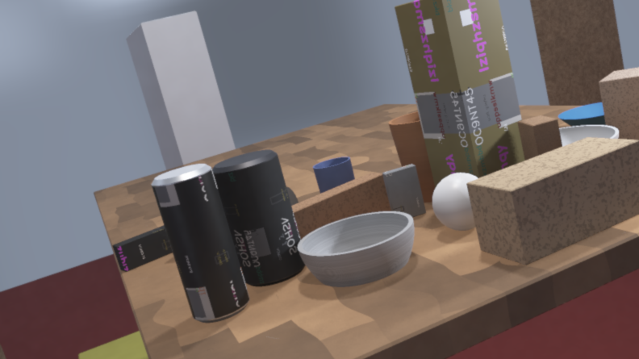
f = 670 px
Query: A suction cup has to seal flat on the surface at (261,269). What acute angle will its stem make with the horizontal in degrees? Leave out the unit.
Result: 0
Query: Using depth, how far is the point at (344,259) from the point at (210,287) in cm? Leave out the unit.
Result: 12
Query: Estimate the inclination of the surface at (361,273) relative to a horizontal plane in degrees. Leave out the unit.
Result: 66
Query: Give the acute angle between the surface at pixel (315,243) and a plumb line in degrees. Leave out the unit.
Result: 12
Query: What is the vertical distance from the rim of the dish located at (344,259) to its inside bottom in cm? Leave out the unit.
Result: 3
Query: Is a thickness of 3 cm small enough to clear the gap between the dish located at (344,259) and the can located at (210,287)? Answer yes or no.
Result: yes
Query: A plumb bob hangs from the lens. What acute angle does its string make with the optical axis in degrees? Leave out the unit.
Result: 78
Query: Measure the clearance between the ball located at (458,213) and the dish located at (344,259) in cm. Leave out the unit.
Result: 3
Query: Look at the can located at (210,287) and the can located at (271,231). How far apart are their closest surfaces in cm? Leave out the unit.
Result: 2
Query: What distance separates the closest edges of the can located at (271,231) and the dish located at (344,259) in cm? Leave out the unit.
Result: 1
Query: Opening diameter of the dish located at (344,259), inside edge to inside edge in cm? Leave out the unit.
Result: 10
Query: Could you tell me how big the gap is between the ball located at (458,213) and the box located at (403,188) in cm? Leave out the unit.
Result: 6
